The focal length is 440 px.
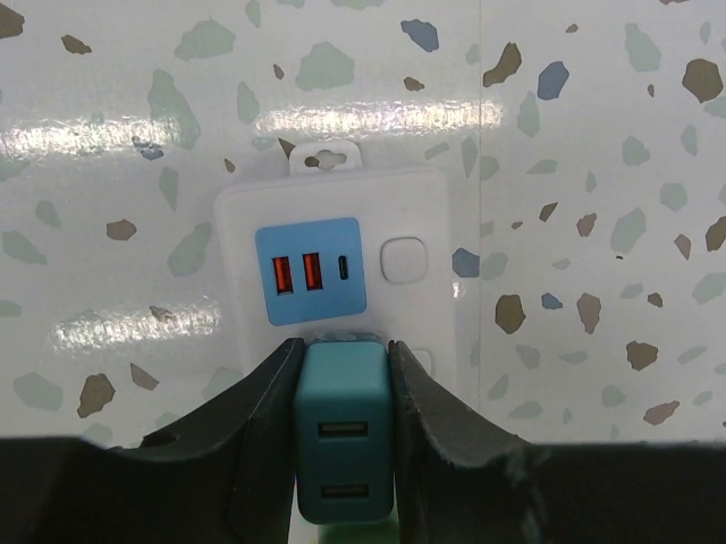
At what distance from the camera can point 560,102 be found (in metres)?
0.18

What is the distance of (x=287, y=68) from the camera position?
0.522ft

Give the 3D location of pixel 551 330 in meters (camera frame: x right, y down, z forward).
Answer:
(0.085, 0.026, 0.205)

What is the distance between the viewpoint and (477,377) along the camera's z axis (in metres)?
0.20

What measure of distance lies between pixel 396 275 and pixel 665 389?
0.568ft

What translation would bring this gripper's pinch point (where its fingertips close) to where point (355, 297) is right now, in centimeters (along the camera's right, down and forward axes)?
(0.3, -1.7, 0.1)

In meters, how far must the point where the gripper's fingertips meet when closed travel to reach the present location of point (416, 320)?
0.03

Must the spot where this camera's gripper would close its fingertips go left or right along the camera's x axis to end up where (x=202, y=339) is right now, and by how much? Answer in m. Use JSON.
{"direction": "left", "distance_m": 0.059}

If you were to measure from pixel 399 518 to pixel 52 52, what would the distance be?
181 mm

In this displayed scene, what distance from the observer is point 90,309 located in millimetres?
167

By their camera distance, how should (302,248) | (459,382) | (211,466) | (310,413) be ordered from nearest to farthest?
1. (211,466)
2. (310,413)
3. (302,248)
4. (459,382)

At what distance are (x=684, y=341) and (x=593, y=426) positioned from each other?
0.205 feet

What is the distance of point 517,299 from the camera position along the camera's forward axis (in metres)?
0.20

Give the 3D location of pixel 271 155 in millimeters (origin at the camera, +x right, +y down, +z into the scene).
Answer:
(-37, -45, 165)

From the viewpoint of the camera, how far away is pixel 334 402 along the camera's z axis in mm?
109

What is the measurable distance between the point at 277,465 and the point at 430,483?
52 millimetres

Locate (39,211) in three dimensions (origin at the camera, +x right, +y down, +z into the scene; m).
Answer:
(-0.118, -0.023, 0.156)

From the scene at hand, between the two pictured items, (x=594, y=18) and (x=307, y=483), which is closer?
(x=307, y=483)

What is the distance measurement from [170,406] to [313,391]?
102 mm

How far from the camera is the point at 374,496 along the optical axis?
11.5 cm

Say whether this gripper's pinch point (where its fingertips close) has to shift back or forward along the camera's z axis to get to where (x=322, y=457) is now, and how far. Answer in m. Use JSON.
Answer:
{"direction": "back", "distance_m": 0.037}

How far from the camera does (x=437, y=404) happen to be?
0.295 ft

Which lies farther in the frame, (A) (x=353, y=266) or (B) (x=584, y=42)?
(B) (x=584, y=42)

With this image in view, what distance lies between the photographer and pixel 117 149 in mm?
156

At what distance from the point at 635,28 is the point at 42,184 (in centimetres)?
23.5

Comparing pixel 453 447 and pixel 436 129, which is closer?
pixel 453 447

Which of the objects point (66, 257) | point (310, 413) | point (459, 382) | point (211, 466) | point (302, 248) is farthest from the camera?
point (459, 382)
